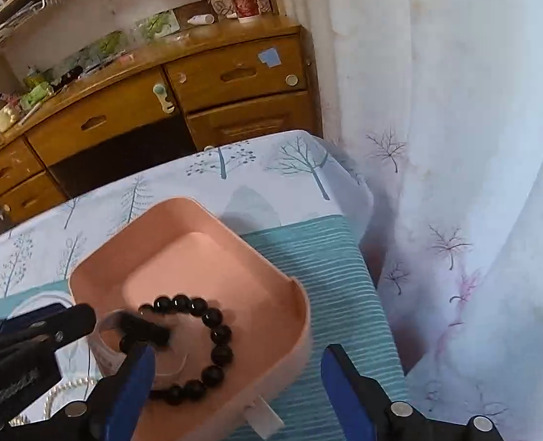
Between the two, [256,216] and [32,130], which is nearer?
[256,216]

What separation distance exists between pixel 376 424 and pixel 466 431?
0.105 feet

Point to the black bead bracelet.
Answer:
[216, 329]

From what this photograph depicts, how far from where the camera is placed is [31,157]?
856 mm

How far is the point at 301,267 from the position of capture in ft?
0.81

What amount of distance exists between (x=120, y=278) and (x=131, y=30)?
1.53 m

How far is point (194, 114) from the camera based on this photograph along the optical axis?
870mm

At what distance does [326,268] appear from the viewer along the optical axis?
241 mm

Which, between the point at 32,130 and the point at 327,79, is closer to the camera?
the point at 327,79

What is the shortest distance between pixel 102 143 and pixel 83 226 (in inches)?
27.78

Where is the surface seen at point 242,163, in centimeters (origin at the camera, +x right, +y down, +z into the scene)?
(-3.3, -6.8, 35.4)

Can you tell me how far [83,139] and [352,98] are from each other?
33.38 inches

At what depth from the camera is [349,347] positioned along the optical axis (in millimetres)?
193

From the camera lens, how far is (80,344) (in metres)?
0.22

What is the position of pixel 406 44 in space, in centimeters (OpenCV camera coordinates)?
(15.3, -20.1, 27.1)

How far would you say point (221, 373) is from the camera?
0.19 metres

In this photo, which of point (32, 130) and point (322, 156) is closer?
point (322, 156)

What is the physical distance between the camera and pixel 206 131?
910 millimetres
